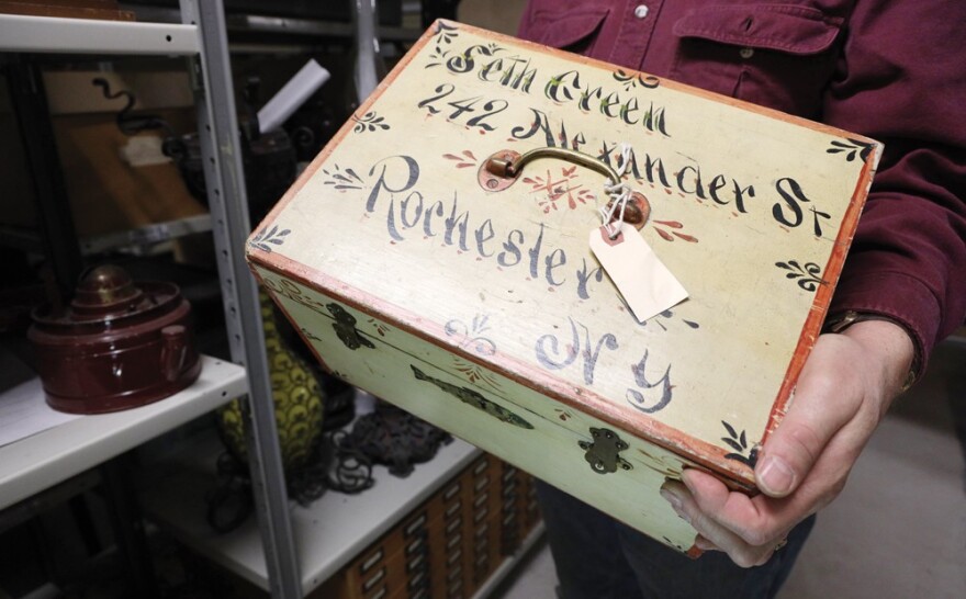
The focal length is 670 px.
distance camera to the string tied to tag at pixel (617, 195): 16.6 inches
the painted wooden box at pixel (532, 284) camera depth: 15.9 inches
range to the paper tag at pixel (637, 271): 15.6 inches
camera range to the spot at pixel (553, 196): 17.2 inches
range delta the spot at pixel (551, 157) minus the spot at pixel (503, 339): 2.5 inches
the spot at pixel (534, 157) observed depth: 17.7 inches
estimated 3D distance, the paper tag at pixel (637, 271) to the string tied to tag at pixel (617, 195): 2.2 inches
